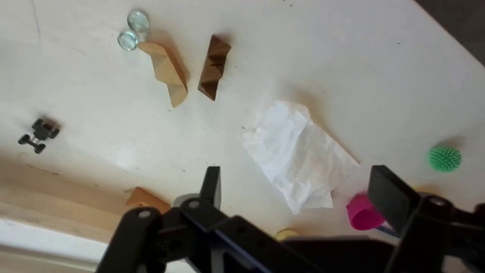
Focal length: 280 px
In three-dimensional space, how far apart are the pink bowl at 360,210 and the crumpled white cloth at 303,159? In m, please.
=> 0.14m
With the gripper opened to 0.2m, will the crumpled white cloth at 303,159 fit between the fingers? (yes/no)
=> yes
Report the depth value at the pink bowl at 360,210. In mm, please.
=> 420mm
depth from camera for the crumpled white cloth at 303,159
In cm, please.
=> 37cm
